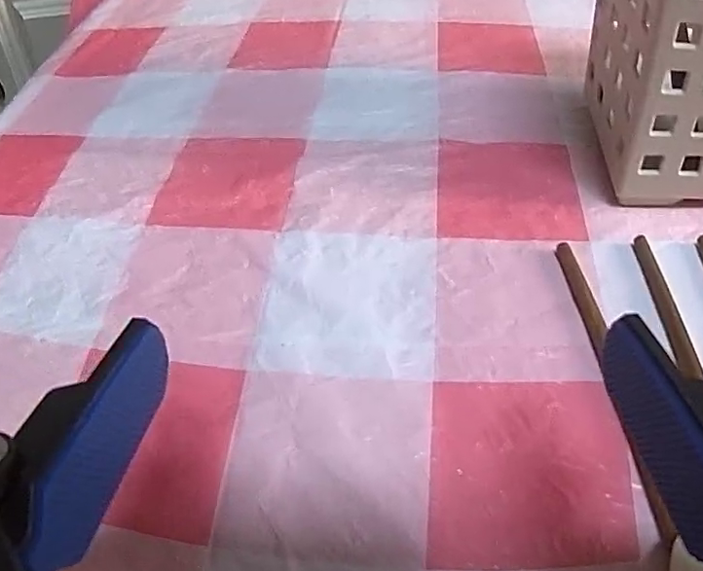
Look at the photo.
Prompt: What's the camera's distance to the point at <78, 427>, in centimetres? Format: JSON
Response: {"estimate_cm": 8.6}

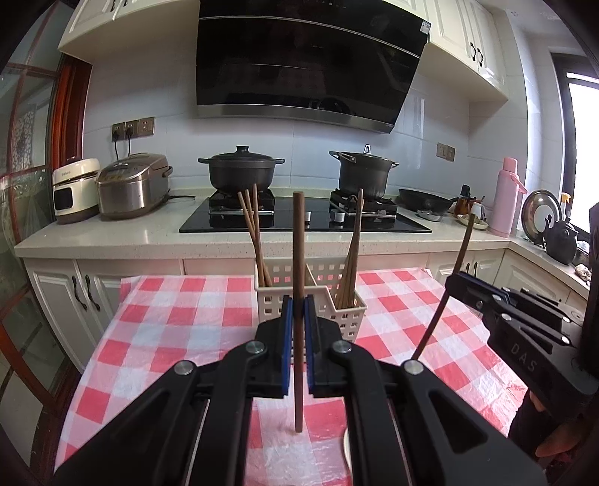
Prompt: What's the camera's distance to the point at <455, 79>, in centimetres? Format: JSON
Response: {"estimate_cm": 83.7}

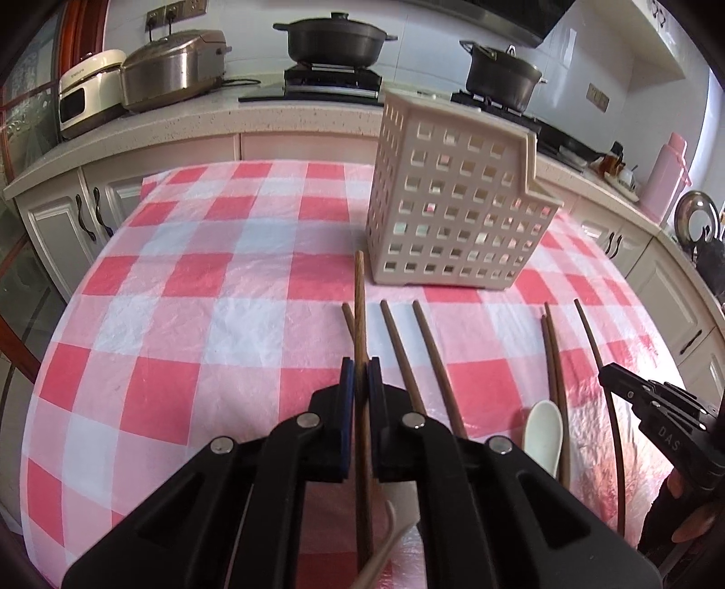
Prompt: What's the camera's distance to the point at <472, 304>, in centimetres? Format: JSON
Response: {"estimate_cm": 23.7}

